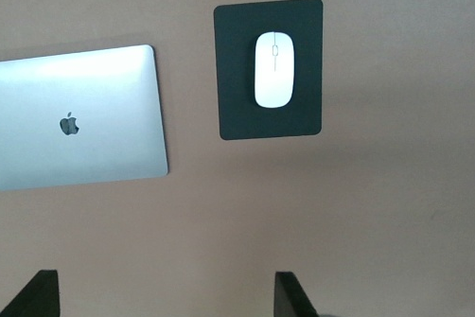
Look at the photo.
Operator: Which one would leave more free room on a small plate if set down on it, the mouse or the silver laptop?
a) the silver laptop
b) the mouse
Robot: b) the mouse
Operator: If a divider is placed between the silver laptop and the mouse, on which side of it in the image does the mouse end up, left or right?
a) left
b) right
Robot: b) right
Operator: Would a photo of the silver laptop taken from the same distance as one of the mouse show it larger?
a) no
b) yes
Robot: b) yes
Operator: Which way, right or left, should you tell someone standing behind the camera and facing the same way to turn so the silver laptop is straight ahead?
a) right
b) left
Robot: b) left
